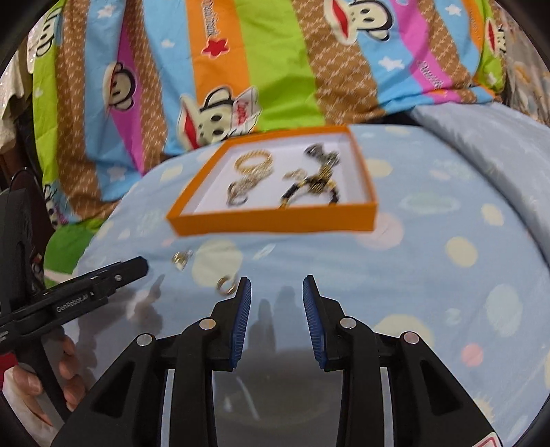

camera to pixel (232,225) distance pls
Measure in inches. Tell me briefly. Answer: Around 7.7 inches.
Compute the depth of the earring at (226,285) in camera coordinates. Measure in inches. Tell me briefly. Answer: Roughly 6.7 inches.
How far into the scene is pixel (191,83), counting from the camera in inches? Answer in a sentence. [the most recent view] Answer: It's about 15.2 inches away.
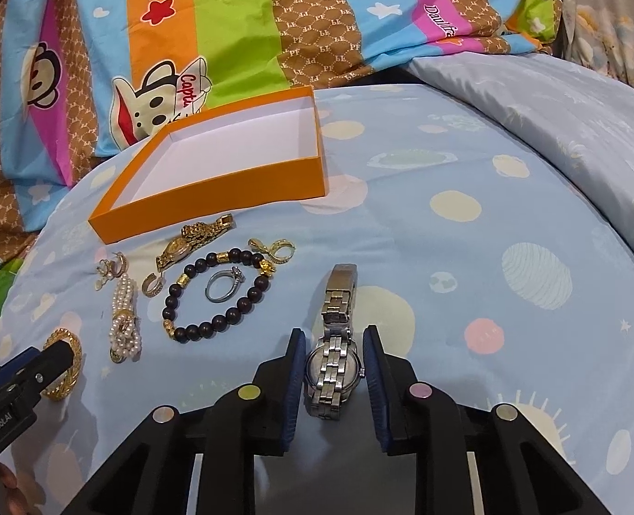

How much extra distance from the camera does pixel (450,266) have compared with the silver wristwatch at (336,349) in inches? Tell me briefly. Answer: Looks like 1.2 inches.
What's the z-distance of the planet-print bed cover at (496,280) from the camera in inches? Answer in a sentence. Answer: It's roughly 5.1 inches from the lens.
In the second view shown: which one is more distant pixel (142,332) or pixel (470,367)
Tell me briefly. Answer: Pixel (142,332), I'd say.
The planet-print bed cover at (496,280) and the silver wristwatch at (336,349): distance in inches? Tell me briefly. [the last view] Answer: Somewhere around 3.6 inches.
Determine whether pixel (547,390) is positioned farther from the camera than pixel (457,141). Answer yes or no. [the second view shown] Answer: No.
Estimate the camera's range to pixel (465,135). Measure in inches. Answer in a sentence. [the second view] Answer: That's 9.3 inches.
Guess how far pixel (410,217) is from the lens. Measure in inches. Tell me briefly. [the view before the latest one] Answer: Looks like 6.9 inches.
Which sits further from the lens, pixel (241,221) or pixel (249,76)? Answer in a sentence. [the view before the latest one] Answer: Pixel (249,76) is further away.
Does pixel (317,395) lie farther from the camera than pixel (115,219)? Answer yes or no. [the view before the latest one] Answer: No.
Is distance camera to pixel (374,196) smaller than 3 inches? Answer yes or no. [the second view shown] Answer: No.
